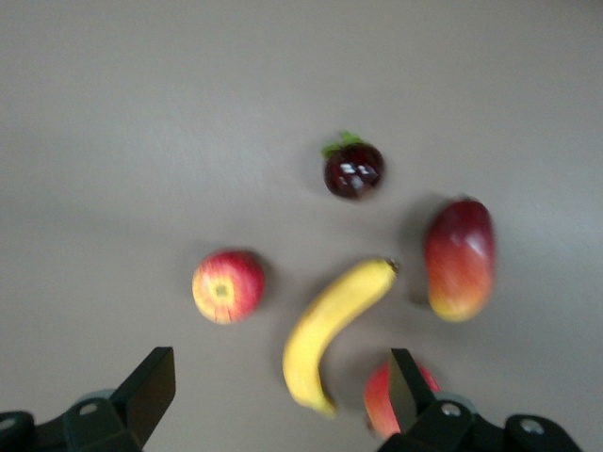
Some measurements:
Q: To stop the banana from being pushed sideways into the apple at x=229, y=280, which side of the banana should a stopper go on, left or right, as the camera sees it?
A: Left.
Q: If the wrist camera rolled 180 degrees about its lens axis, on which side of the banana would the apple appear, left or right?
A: Right.
